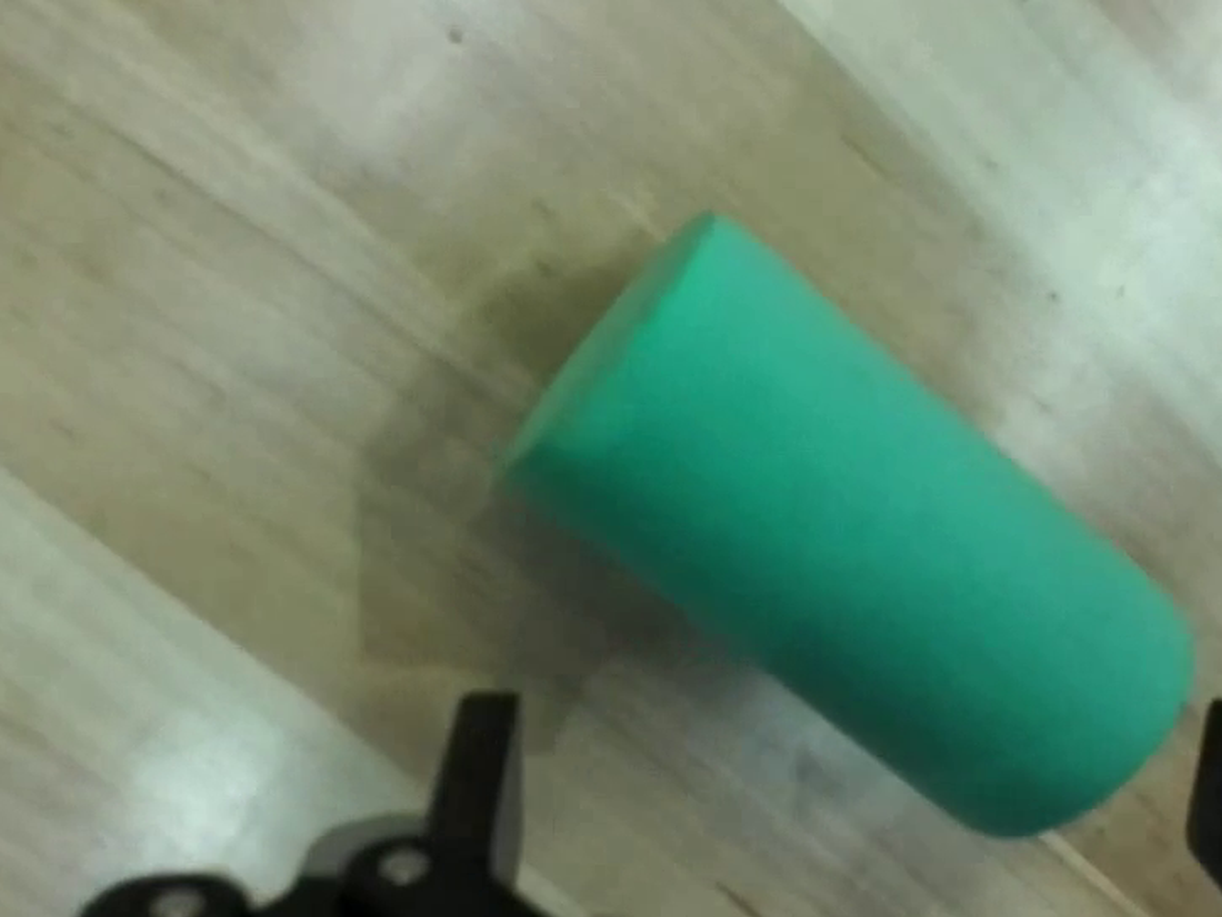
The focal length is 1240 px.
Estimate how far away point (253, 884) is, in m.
0.17
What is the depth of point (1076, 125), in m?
0.15
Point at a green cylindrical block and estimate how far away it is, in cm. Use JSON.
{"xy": [749, 457], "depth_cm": 12.5}
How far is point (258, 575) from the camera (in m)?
0.16
